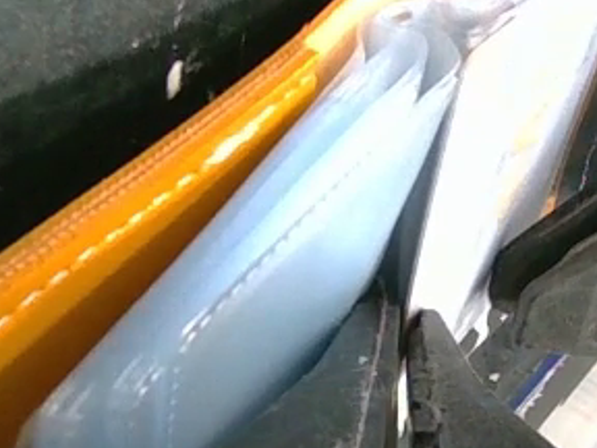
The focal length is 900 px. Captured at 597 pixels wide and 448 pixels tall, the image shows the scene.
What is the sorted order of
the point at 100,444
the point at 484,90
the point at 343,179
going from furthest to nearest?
the point at 484,90, the point at 343,179, the point at 100,444

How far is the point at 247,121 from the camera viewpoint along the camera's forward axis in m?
0.09

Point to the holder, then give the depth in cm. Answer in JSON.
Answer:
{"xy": [527, 108], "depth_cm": 14.4}

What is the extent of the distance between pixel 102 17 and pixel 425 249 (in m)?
0.07

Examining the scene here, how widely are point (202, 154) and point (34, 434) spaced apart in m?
0.03

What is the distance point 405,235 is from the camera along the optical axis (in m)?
0.13

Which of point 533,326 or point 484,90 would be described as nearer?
point 484,90

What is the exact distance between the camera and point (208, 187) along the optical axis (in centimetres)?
9.1

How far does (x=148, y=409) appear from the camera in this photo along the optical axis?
0.271 ft

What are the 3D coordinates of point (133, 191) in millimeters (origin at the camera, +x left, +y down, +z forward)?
(15, -3, 85)

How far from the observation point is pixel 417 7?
112 millimetres

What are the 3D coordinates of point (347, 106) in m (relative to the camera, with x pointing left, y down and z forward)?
(-0.006, -0.013, 0.103)

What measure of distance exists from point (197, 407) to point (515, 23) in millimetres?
71

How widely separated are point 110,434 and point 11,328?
0.01m

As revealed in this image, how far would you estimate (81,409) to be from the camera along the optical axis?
77 mm

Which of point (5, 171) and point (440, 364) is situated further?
point (440, 364)

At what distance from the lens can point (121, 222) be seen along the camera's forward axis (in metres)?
0.08

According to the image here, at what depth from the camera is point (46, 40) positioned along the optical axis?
0.254 ft
